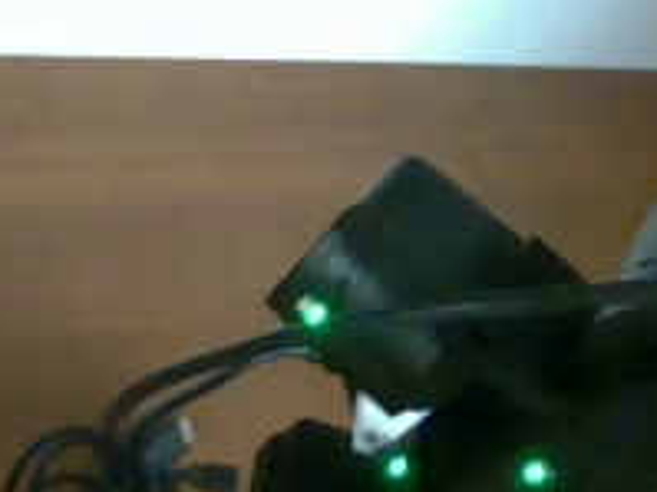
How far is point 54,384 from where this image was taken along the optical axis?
0.60m

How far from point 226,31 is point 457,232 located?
1.760ft

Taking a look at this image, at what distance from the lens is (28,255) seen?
654mm

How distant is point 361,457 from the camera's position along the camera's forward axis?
16.27 inches

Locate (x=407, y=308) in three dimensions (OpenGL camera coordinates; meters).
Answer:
(0.023, -0.019, -0.325)

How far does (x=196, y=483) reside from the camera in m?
0.58

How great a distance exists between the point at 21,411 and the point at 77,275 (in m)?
0.11

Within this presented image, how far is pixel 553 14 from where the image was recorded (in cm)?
96.3

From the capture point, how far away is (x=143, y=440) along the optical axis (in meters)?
0.58

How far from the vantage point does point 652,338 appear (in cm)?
28.5

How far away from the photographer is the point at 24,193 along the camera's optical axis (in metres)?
0.69

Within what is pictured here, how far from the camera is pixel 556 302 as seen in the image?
0.32 m

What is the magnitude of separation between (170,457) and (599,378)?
0.34 meters

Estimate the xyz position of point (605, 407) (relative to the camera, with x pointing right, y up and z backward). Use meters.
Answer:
(0.074, -0.043, -0.288)

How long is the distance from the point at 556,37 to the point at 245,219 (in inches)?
15.70

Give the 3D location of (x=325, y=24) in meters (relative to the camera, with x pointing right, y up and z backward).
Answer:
(-0.004, 0.176, -0.869)
